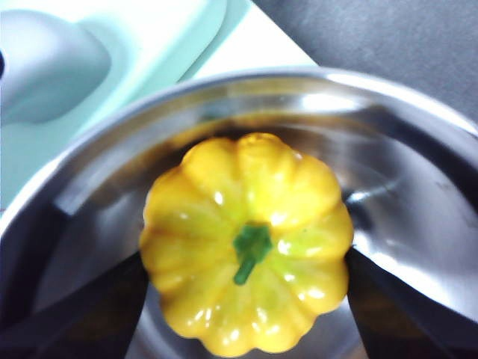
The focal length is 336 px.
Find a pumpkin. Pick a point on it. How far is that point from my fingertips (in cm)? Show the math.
Where the fingertips would meet: pixel (247, 259), depth ~ 12.3 cm
Pumpkin: pixel (250, 243), depth ~ 9.6 cm
Forward = object depth - fingertip depth = 9.6 - 12.3 = -2.7 cm
Right of the fingertips ~ 0.1 cm
Down from the fingertips ~ -1.1 cm
Straight-line distance = sqrt(forward**2 + right**2 + down**2) = sqrt((-2.7)**2 + 0.1**2 + (-1.1)**2) = 2.9 cm
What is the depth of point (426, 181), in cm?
12.3
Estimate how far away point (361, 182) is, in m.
0.140
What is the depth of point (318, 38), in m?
0.211
